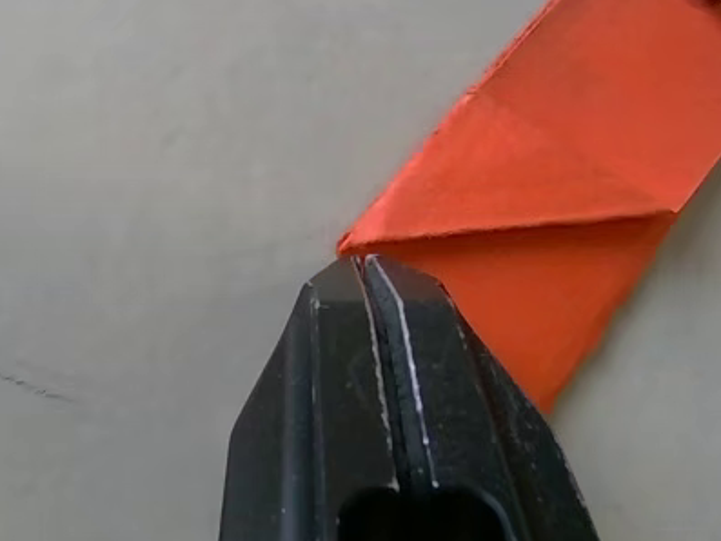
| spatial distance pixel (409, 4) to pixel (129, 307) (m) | 0.069 |
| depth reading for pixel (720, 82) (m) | 0.124 |
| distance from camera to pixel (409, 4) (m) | 0.121 |
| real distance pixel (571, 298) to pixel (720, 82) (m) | 0.051 |
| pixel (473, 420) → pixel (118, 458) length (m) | 0.051 |
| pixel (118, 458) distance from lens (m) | 0.093 |
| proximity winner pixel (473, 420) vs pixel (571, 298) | pixel (473, 420) |
